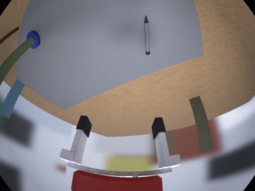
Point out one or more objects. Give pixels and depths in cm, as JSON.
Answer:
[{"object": "marker", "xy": [147, 36], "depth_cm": 24.5}]

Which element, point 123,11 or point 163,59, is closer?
point 123,11

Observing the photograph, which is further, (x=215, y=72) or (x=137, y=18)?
(x=215, y=72)

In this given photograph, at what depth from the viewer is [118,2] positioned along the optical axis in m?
0.167

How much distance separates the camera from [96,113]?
2.466m

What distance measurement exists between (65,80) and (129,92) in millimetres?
1217

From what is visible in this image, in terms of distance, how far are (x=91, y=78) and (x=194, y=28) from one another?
486 millimetres

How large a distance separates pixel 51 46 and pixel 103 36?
0.240 m

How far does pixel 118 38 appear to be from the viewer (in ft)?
0.886

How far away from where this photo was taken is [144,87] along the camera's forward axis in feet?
4.811

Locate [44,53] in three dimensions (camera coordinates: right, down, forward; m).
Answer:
(-0.391, -0.198, 0.283)

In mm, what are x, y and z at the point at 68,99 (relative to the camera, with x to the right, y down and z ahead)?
(-457, 35, 622)

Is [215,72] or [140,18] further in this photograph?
[215,72]

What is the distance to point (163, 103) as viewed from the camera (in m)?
1.853

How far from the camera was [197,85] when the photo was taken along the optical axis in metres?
1.322

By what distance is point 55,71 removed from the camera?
1.255 ft

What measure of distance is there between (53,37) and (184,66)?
4.426ft

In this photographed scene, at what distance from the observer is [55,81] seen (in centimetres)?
44.9
